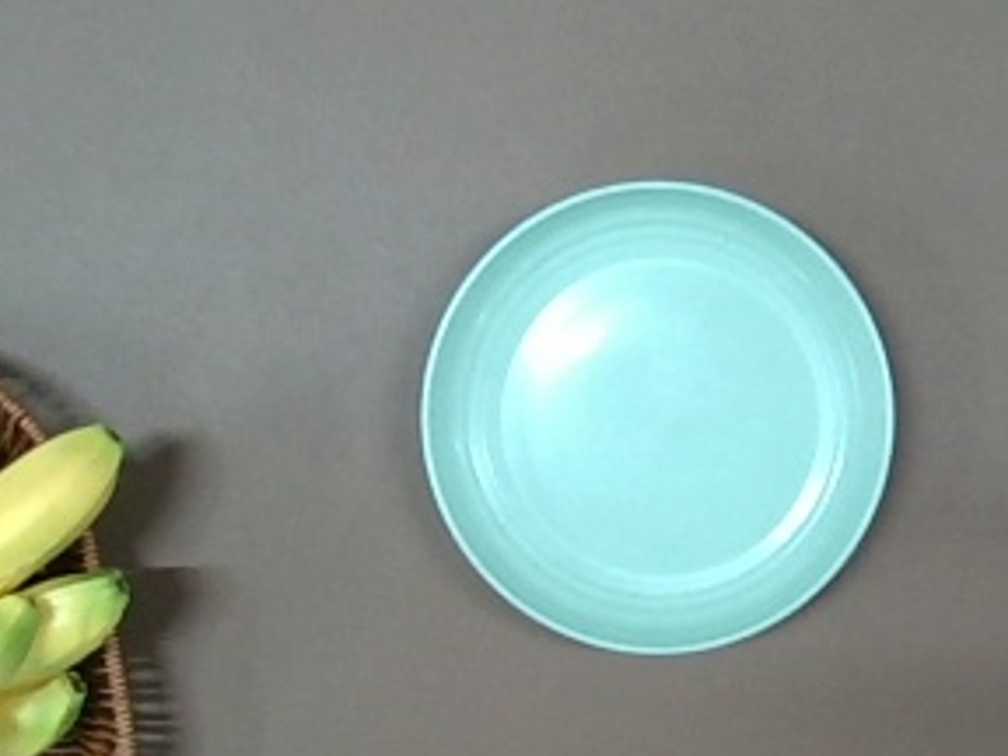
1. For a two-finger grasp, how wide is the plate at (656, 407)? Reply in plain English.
The estimated width of the plate at (656, 407) is 0.197 m.
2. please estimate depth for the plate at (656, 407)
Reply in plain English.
The camera sees the plate at (656, 407) at a depth of 0.586 m.
